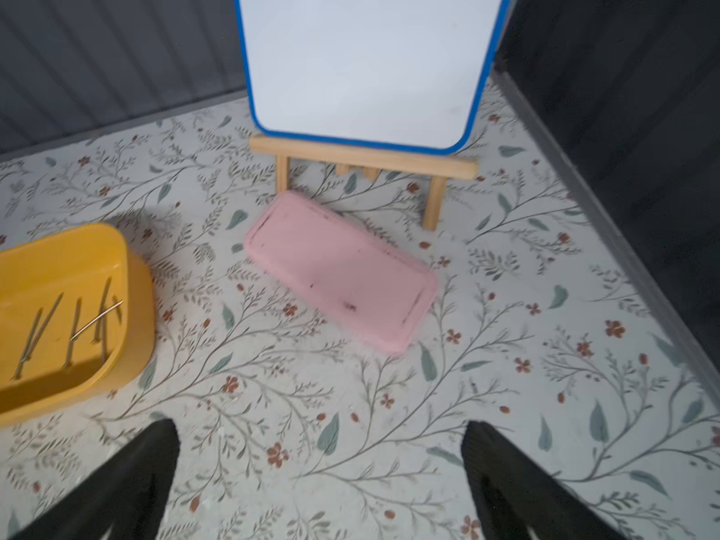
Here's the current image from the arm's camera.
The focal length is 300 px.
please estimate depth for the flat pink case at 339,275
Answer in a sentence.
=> The flat pink case at 339,275 is at a depth of 30.8 cm.
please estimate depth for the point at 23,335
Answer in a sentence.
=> The point at 23,335 is at a depth of 29.9 cm.
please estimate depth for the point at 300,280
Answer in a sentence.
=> The point at 300,280 is at a depth of 30.6 cm.
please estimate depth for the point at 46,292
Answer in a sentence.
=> The point at 46,292 is at a depth of 31.5 cm.
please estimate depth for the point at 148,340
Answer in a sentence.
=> The point at 148,340 is at a depth of 28.8 cm.
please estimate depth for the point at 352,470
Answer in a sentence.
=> The point at 352,470 is at a depth of 26.9 cm.
